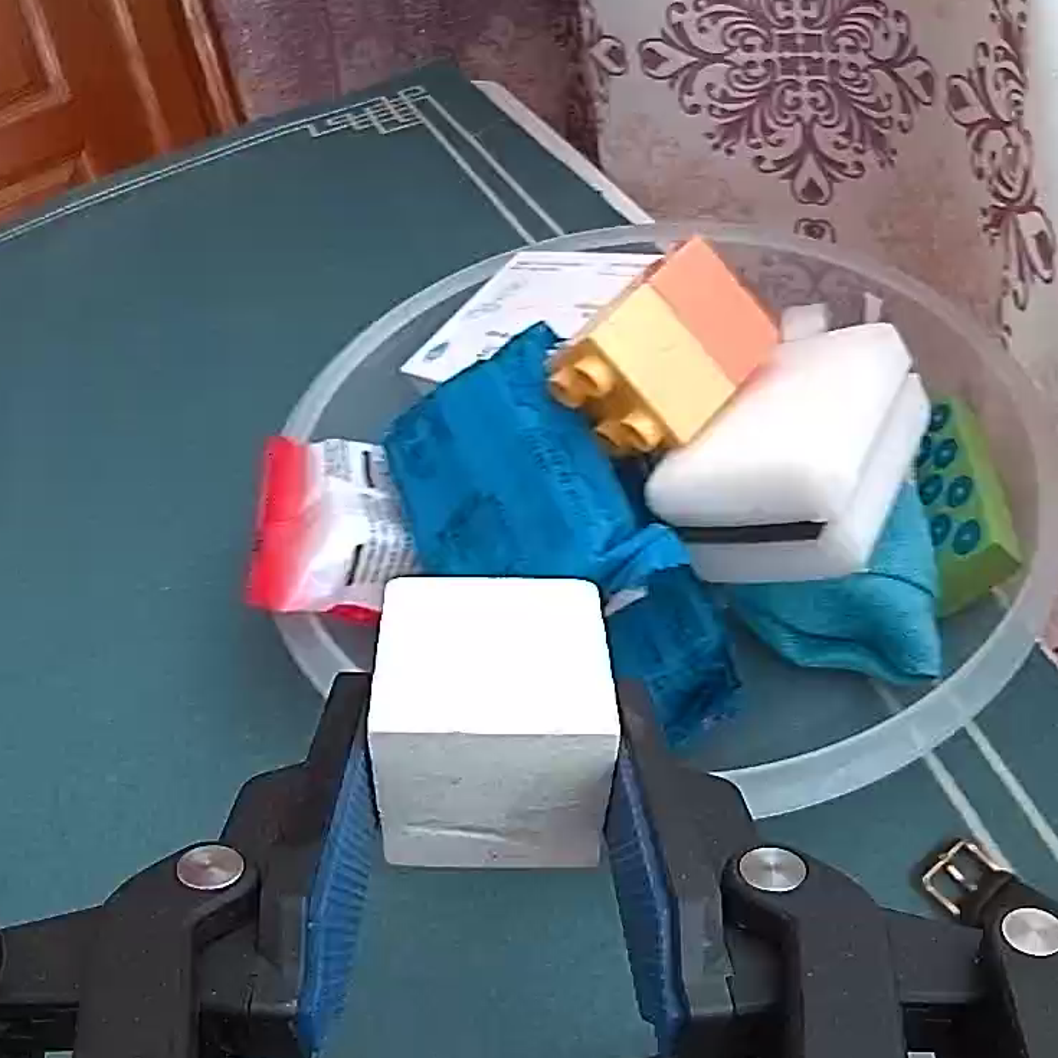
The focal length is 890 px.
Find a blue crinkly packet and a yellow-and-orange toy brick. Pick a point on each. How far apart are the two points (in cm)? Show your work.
Blue crinkly packet: pixel (527, 469), depth ~ 19.2 cm
Yellow-and-orange toy brick: pixel (670, 341), depth ~ 18.8 cm
Difference in the image plane ~ 4.1 cm
Depth difference = 19.2 - 18.8 = 0.4 cm
Total distance = sqrt(difference in the image plane**2 + depth difference**2) = sqrt(4.1**2 + 0.4**2) = 4.1 cm
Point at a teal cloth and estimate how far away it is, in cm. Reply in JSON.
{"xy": [857, 602], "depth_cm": 18.9}
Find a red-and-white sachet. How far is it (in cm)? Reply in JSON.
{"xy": [326, 529], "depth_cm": 21.2}
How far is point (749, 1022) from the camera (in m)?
0.062
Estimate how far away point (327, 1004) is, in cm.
6.9
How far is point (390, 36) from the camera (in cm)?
57.9
